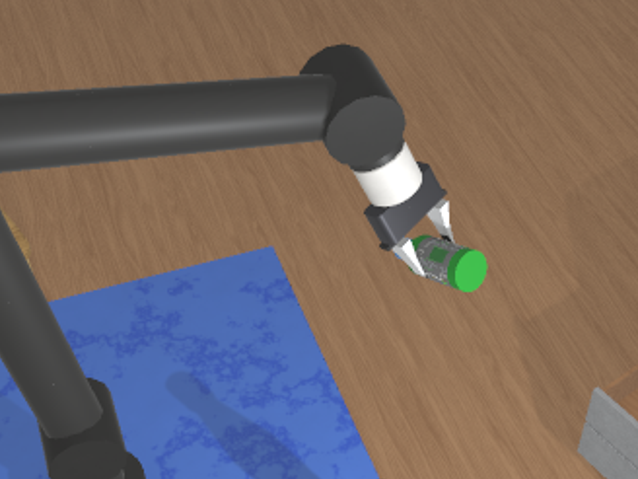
Q1. Where along the depth axis is the surface at (127, 335), counting from the camera? [meters] No need to be exact. Digits only.
A1. 1.7

Q2. Where along the depth axis is the surface at (399, 170), counting from the camera? [meters] No need to be exact. Digits only.
A2. 1.3

Q3. Where along the depth axis is the surface at (240, 474), counting from the camera? [meters] No need to be exact. Digits only.
A3. 1.5

Q4. Where along the depth axis is the surface at (316, 88), counting from the camera? [meters] No need to be exact. Digits only.
A4. 1.2

Q5. Where along the depth axis is the surface at (353, 111), counting from the camera? [meters] No need to be exact. Digits only.
A5. 1.2

